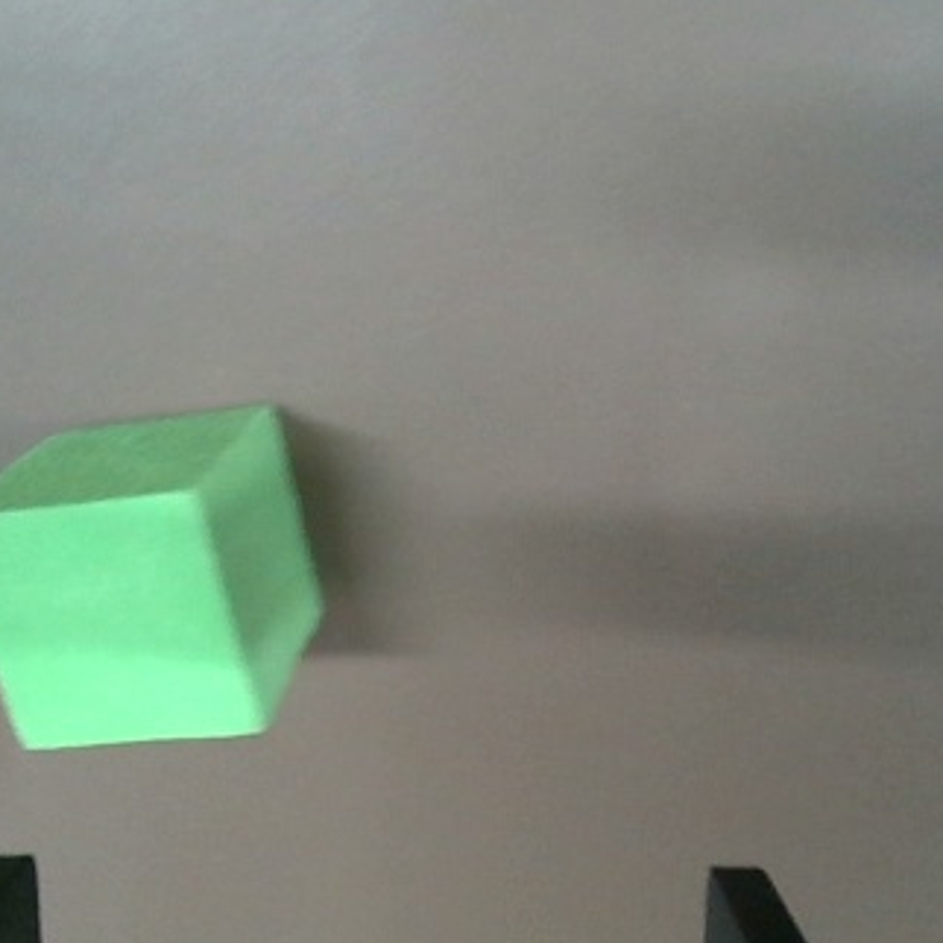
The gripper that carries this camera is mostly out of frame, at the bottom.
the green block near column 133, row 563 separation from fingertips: 10.8 cm
